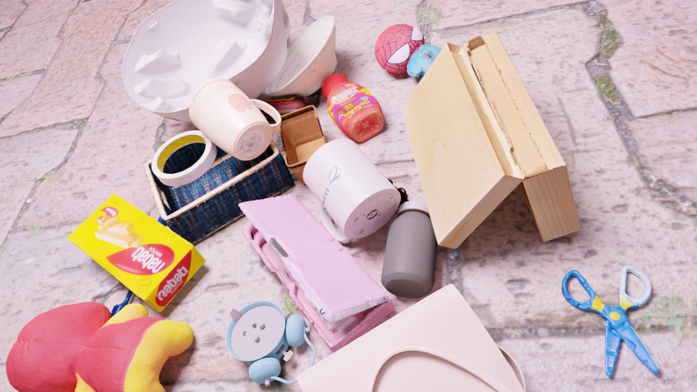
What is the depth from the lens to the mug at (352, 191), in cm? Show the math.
Edge pixels: (312, 154), (381, 228)
Real span parallel to the image plane ≈ 12.8 cm
Apparent span = √((381 − 312)² + (228 − 154)²) = 101 px
Focal length ≈ 500 px
Distance from the camera = focal length × real span / apparent span = 500 × 12.8 / 101 = 63.4 cm
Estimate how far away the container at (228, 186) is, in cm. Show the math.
Edge pixels: (158, 210), (278, 149)
Real span parallel to the image plane ≈ 20.3 cm
Apparent span = √((278 − 158)² + (210 − 149)²) = 135 px
Distance from the camera = focal length × real span / apparent span = 500 × 20.3 / 135 = 75.2 cm
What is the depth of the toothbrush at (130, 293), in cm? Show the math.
Edge pixels: (162, 218), (112, 316)
Real span parallel to the image plane ≈ 15.9 cm
Apparent span = √((162 − 112)² + (316 − 218)²) = 110 px
Distance from the camera = focal length × real span / apparent span = 500 × 15.9 / 110 = 72.3 cm
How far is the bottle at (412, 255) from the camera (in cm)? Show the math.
Edge pixels: (418, 201), (404, 298)
Real span parallel to the image plane ≈ 11.5 cm
Apparent span = √((418 − 404)² + (298 − 201)²) = 98 px
Distance from the camera = focal length × real span / apparent span = 500 × 11.5 / 98 = 58.7 cm
